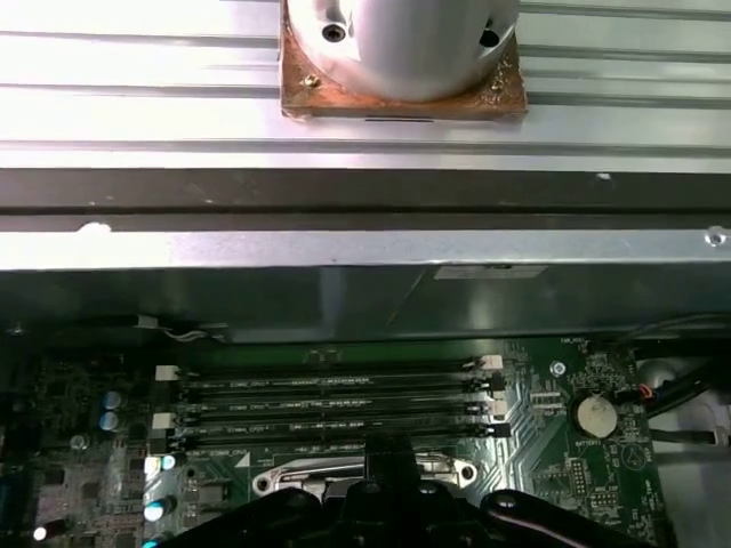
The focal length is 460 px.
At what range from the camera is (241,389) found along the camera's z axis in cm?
21.2

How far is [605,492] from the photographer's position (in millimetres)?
215

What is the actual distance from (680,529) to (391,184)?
25.4 cm

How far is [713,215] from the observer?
88mm

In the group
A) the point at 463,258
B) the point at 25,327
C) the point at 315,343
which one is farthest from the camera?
the point at 315,343

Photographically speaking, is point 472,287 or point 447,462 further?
point 447,462

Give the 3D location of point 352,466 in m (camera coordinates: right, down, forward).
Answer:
(-0.005, 0.086, 0.206)

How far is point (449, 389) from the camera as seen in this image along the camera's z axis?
0.22m

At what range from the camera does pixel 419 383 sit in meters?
0.22

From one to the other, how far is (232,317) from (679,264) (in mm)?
142

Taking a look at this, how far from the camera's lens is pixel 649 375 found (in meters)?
0.25

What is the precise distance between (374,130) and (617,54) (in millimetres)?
190

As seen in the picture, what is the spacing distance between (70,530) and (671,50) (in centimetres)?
46.0

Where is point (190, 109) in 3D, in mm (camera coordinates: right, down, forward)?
(-107, -105, 277)

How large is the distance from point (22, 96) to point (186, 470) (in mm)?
242

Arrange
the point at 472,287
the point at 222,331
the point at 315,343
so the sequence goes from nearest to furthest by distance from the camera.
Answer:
the point at 472,287, the point at 222,331, the point at 315,343

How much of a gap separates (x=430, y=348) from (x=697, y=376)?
14.9cm

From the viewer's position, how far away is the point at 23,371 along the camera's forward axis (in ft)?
0.68

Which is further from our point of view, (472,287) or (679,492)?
(679,492)

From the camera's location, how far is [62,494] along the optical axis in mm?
195

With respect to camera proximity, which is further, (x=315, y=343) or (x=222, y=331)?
(x=315, y=343)

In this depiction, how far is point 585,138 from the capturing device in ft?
0.97

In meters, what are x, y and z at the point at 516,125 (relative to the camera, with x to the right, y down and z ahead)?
(0.100, -0.100, 0.295)
